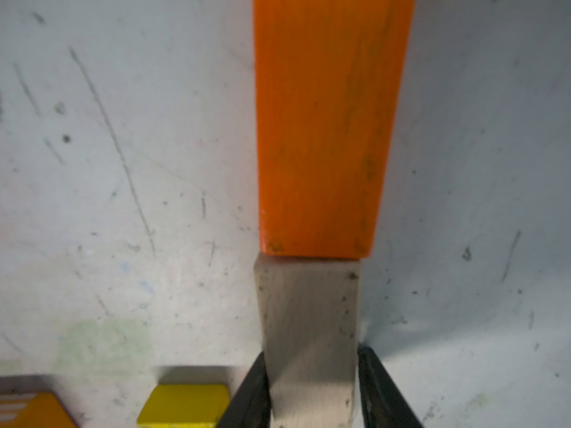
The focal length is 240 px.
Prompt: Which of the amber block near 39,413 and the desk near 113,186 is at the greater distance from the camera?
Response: the amber block

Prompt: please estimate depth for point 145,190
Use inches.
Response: 2.9 in

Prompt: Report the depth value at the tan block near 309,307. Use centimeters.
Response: 6.3 cm

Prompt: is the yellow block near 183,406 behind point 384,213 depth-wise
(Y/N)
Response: Y

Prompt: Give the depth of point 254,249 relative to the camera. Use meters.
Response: 0.077 m

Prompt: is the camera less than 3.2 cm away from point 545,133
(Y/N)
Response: N

